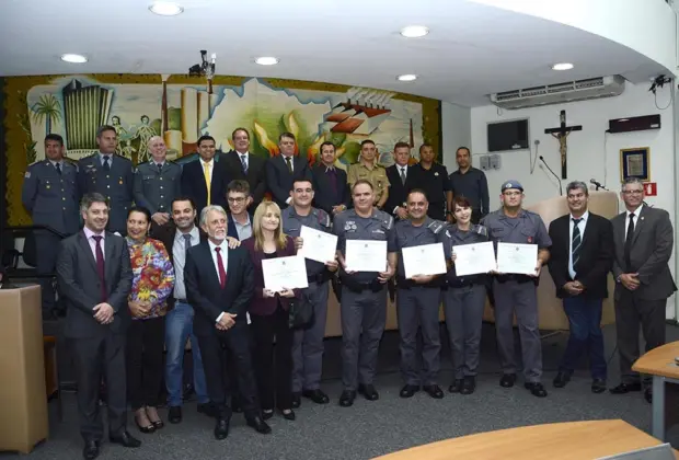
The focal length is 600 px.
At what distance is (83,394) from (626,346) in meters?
3.82

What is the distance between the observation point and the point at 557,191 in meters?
8.36

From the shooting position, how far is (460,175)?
7.57 metres

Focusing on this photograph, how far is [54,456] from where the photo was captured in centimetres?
353

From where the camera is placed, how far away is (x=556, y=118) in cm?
832

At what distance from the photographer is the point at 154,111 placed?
22.3 ft

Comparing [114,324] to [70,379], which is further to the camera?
[70,379]

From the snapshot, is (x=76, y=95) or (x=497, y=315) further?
(x=76, y=95)

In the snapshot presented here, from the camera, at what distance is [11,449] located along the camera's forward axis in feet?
11.6

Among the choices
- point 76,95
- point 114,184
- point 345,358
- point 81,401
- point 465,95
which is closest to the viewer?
point 81,401

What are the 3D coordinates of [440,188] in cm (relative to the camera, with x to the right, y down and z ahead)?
(119, -48, 698)

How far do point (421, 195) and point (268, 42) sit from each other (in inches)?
84.0

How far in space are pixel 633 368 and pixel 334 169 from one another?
3.81 metres

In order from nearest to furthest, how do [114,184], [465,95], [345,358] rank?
[345,358] → [114,184] → [465,95]

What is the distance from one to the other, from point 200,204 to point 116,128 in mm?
1768

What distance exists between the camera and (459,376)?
15.1 ft

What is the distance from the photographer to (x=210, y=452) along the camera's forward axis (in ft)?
11.5

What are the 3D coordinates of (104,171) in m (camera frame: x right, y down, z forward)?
(-2.20, -0.55, 5.59)

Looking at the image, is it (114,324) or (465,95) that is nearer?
(114,324)

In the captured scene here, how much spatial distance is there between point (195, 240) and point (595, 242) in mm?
2966

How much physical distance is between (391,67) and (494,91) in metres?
2.07

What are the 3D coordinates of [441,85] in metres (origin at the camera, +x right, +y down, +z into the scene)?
(1.28, -1.79, 7.44)

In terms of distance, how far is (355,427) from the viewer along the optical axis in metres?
3.87
